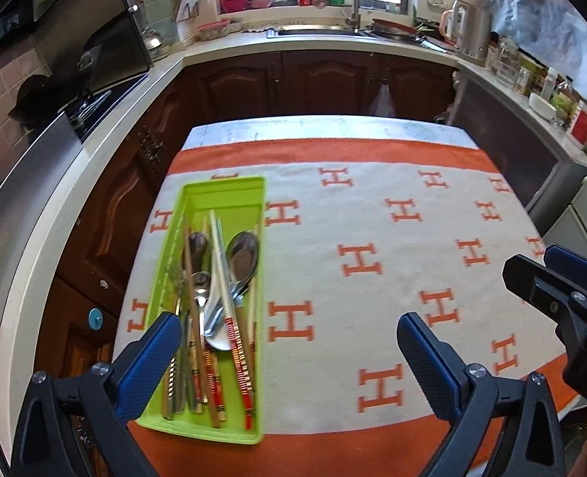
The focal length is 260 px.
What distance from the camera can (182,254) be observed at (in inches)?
11.08

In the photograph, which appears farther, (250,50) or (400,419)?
(250,50)

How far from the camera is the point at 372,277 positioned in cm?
28.7

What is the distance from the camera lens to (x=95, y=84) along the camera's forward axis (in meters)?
0.594

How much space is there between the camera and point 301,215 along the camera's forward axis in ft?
1.130

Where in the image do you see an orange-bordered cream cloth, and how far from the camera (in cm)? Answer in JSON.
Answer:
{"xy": [371, 226], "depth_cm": 33.1}

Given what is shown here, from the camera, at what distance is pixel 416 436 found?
177 millimetres

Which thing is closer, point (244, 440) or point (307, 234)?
point (244, 440)

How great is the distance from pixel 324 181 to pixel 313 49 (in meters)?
0.664

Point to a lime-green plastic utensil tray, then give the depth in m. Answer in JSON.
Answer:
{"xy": [221, 192], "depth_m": 0.339}

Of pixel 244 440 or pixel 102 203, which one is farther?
pixel 102 203

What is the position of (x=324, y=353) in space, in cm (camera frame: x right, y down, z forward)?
(3.2, 11.5, 23.8)

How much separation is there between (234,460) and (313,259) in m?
0.241

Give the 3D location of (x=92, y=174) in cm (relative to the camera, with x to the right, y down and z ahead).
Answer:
(-32.9, -10.7, 31.9)

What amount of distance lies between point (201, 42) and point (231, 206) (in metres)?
1.030

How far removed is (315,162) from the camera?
411 millimetres

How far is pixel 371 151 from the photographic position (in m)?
0.431

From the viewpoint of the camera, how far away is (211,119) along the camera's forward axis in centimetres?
91.3

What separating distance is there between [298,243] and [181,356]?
190mm
